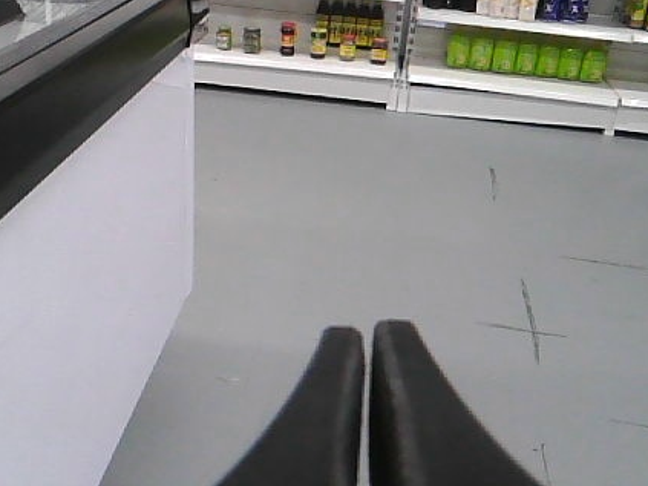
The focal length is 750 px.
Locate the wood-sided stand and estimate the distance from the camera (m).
I'd need a view that shows the wood-sided stand, and this one doesn't.

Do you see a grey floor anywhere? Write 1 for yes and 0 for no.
1

